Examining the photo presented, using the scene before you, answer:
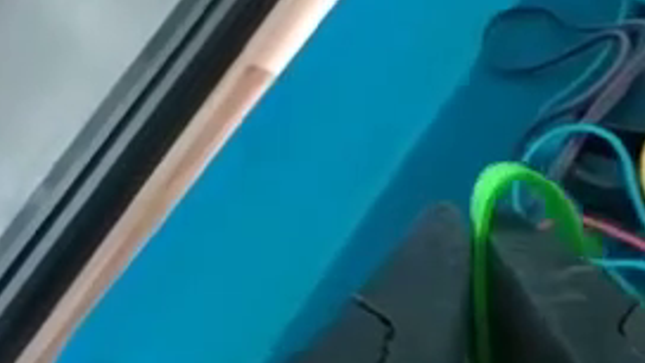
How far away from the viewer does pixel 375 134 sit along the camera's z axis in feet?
0.86

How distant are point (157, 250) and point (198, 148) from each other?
10.6 cm

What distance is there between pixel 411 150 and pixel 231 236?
0.07 meters

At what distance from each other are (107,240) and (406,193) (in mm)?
128

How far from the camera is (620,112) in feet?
0.73

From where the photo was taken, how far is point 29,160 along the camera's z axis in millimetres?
1794

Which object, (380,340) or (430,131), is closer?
(380,340)

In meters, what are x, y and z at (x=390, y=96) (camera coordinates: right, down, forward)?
(0.023, -0.029, 0.260)

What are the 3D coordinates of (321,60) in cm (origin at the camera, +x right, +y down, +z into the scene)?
(0.0, -3.7, 23.5)

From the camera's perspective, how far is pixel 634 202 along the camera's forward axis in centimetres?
19.7

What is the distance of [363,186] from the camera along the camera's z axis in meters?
0.27

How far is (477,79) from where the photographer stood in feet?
0.91

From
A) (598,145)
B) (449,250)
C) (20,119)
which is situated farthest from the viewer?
(20,119)

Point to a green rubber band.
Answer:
(494, 186)

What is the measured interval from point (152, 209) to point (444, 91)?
5.00 inches

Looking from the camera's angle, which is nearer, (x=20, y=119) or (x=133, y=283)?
(x=133, y=283)

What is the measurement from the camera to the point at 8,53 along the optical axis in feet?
6.64

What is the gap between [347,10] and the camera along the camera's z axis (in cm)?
23.3
